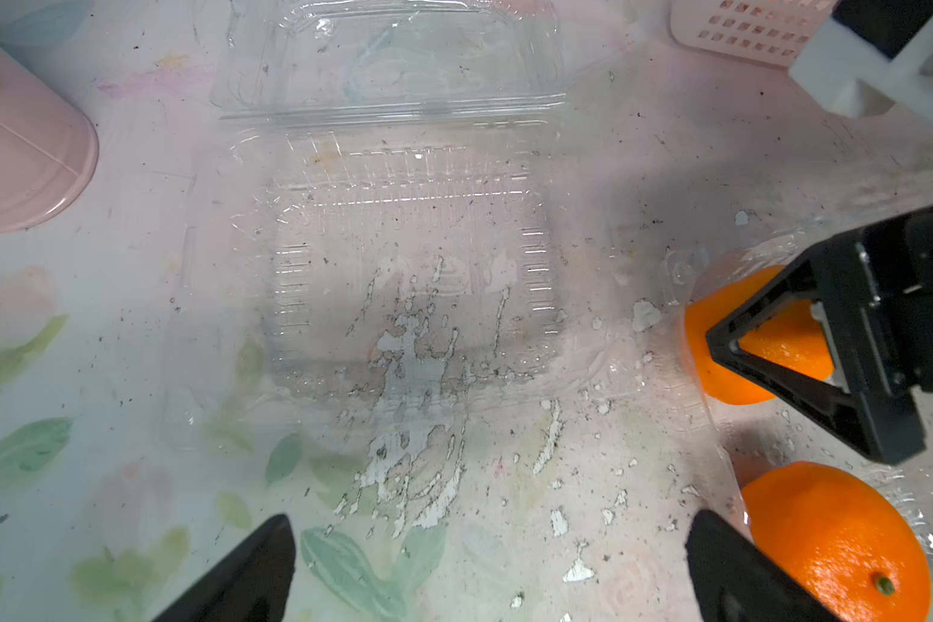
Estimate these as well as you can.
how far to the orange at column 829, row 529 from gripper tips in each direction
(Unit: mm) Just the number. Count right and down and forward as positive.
(+150, +81, +51)

